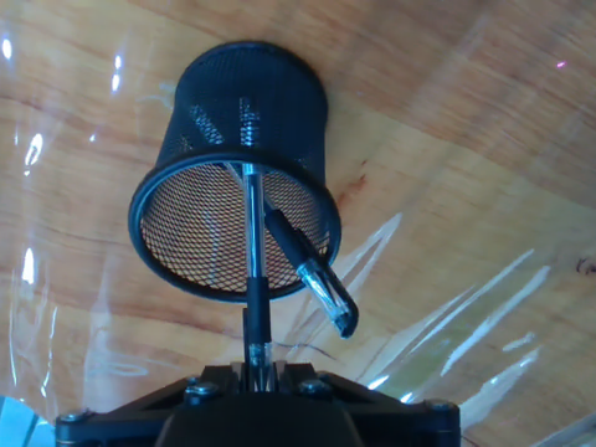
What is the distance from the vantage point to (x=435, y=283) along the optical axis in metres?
0.397

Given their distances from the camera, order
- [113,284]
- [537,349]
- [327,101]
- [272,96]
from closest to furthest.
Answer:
1. [272,96]
2. [327,101]
3. [113,284]
4. [537,349]

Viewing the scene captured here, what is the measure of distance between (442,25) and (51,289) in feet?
1.065

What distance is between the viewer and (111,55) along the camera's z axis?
0.283 meters

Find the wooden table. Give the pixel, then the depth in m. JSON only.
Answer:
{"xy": [513, 162], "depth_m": 0.323}

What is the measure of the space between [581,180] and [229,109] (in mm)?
212

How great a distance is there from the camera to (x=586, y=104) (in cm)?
29.7

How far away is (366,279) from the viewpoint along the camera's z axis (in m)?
0.397

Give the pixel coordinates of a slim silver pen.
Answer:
(253, 268)

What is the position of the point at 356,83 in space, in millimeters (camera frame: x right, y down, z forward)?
(30, -72, 291)

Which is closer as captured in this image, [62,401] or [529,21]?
[529,21]

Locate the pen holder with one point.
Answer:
[237,186]

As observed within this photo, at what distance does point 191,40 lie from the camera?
27.6 centimetres

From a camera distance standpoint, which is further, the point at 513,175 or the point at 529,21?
the point at 513,175

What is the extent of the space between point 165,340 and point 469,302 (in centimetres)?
23.9

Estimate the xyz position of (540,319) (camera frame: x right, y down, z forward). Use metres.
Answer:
(0.177, 0.070, 0.422)

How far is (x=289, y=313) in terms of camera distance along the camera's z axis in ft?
1.396

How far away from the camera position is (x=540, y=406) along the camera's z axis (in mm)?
507

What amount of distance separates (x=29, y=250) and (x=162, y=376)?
0.569 ft

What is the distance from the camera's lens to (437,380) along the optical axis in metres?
0.483
